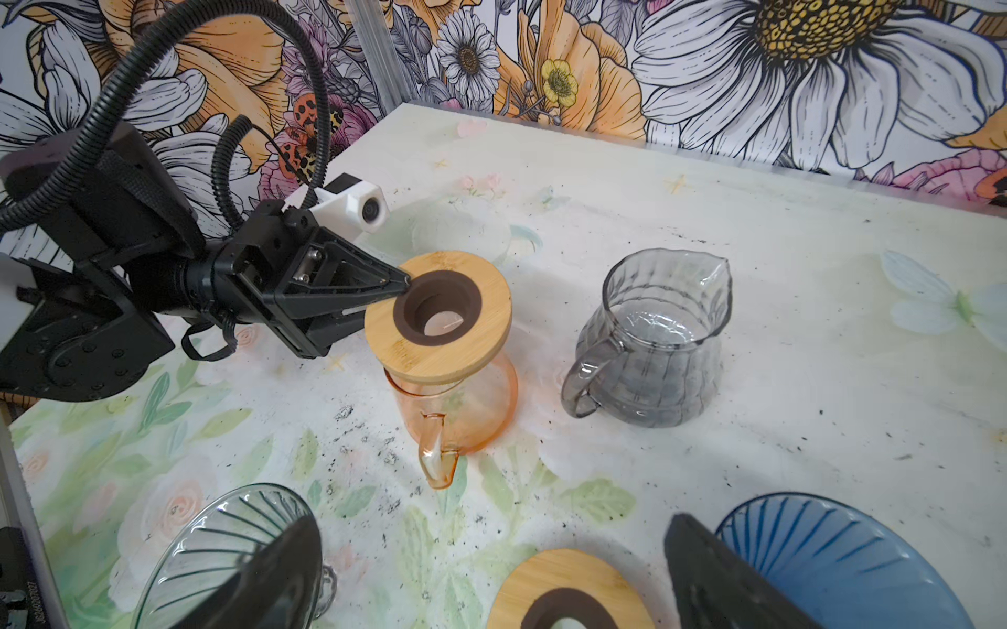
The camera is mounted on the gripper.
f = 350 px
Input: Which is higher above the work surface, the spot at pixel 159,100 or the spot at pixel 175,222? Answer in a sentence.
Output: It's the spot at pixel 175,222.
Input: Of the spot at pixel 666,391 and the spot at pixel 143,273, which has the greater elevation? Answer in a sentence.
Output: It's the spot at pixel 143,273.
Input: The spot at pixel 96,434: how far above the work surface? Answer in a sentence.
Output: Its height is 0.000 m.
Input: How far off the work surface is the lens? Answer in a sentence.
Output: The camera is at 0.287 m.
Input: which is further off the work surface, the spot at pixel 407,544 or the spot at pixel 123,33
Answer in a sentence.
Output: The spot at pixel 123,33 is higher.
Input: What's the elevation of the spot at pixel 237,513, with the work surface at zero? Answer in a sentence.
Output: It's 0.075 m up.
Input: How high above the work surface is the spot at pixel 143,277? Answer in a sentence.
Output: Its height is 0.152 m.
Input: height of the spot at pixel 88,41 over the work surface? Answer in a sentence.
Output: It's 0.218 m up.
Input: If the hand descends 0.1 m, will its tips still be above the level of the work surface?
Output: yes
